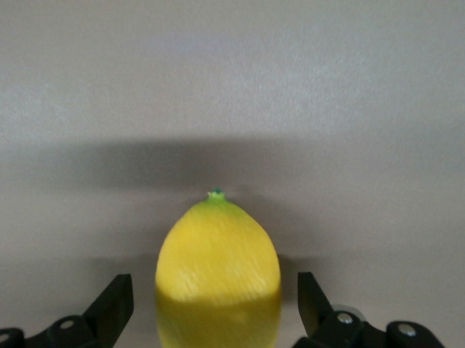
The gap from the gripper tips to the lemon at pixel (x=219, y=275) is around 0.05 m.
